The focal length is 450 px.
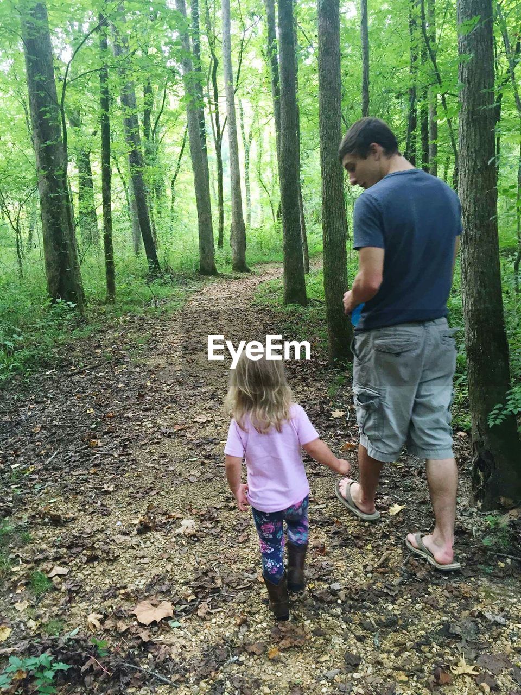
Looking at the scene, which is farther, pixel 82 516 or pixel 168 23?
pixel 168 23

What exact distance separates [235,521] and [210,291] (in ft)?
35.1

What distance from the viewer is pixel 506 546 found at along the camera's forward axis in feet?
9.25

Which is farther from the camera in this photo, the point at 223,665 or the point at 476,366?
the point at 476,366

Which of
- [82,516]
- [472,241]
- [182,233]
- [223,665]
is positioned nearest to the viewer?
[223,665]

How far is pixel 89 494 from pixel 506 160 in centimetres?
589

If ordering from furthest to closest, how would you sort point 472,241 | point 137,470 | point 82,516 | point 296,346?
point 296,346 > point 137,470 > point 82,516 > point 472,241

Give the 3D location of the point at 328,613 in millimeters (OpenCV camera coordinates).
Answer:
(393, 1535, 2588)

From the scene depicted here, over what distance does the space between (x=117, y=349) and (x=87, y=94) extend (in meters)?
9.65

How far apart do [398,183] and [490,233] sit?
0.96 meters

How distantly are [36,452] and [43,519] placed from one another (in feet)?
4.65

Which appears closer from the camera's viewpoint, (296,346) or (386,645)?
(386,645)

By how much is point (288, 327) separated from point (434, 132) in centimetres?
596

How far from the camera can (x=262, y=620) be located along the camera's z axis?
2.59m

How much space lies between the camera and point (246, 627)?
255 cm

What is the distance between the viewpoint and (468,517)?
10.2 feet

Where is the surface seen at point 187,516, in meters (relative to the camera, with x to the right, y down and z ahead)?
(-0.61, 1.40, 3.72)

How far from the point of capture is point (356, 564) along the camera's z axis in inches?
116

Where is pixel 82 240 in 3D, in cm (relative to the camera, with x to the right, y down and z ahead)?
(-593, -356, 1496)

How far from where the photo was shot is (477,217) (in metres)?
3.03

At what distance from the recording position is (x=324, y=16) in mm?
5867

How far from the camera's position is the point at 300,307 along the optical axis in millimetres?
10055

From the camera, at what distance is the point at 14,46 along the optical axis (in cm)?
1154
